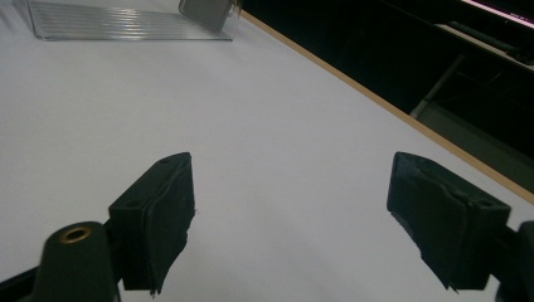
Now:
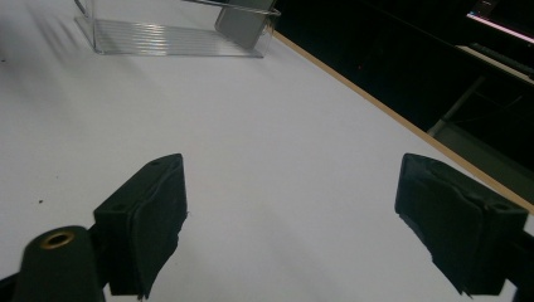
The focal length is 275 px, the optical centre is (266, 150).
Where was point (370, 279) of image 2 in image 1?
[341, 269]
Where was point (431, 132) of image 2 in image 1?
[414, 114]
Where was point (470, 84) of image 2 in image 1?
[450, 64]
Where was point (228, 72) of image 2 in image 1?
[193, 56]
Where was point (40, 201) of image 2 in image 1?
out of view
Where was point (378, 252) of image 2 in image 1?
[350, 238]
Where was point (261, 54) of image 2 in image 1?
[229, 37]
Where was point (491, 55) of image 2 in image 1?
[470, 33]
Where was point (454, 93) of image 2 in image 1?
[435, 73]
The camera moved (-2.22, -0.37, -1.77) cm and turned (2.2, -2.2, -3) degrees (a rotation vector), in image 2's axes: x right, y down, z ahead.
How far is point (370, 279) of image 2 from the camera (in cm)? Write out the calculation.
Same point in image 1: (341, 269)
Lens distortion: small
Corrected for the turn = (341, 269) rotated by (-2.2, 2.2, 3) degrees = (347, 287)
Shift in x = 347 - 370 = -23 px
Pixels from centre = 347 - 266 = 81 px
Depth = (focal length × move right - pixels from centre × move ahead) / shift = (275 × (-2.22) - 81 × (-1.77)) / (-23) = (-610.5 - (-143.37)) / (-23) = -467.13 / (-23) = 20.3 cm
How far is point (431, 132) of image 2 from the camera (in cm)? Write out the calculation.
Same point in image 1: (414, 114)
Lens distortion: small
Corrected for the turn = (414, 114) rotated by (-2.2, 2.2, 3) degrees = (429, 132)
Shift in x = 429 - 431 = -2 px, too small to triangulate
Depth by eye ≈ 157.4 cm
